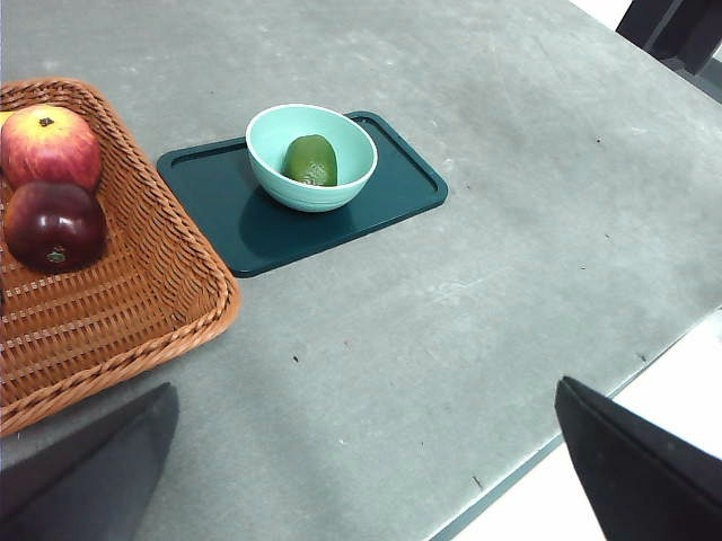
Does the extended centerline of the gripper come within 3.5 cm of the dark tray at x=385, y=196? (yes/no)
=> No.
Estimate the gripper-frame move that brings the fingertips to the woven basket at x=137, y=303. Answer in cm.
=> Left 17.3 cm, down 8.5 cm, forward 24.3 cm.
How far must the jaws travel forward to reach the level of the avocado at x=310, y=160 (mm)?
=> 370 mm.
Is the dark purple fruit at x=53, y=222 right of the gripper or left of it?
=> Left.
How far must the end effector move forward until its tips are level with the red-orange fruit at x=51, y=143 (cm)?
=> 27.8 cm.
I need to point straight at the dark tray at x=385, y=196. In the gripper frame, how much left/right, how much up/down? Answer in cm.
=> Right 1.5 cm, down 4.3 cm.
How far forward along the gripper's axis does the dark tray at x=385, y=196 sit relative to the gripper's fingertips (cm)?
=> 42.2 cm.
